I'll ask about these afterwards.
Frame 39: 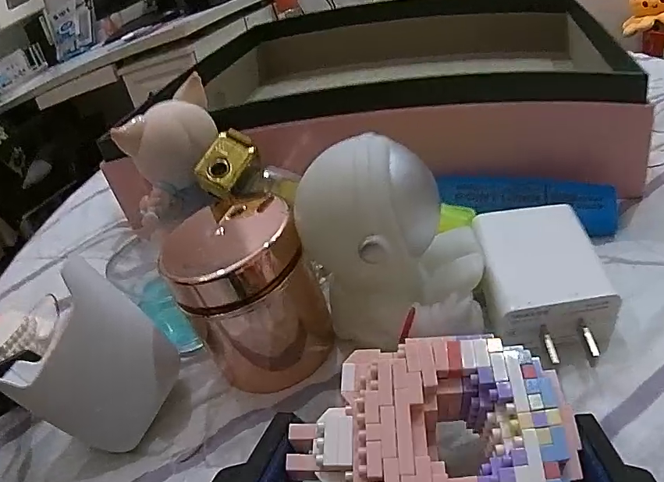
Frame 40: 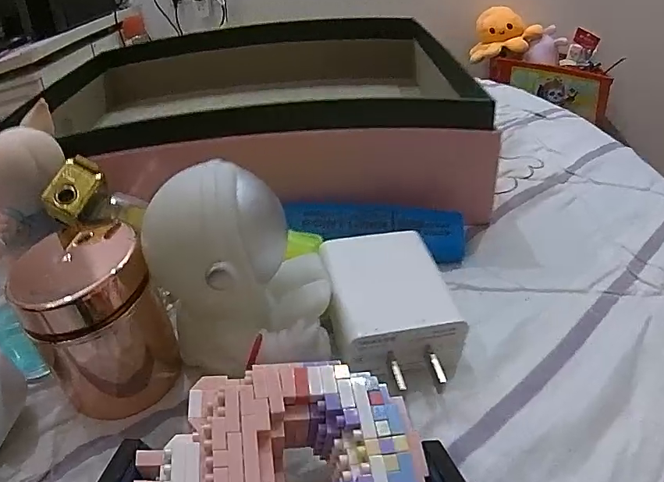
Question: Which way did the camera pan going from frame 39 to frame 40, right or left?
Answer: right

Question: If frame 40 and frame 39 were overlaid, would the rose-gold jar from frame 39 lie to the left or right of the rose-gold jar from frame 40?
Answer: right

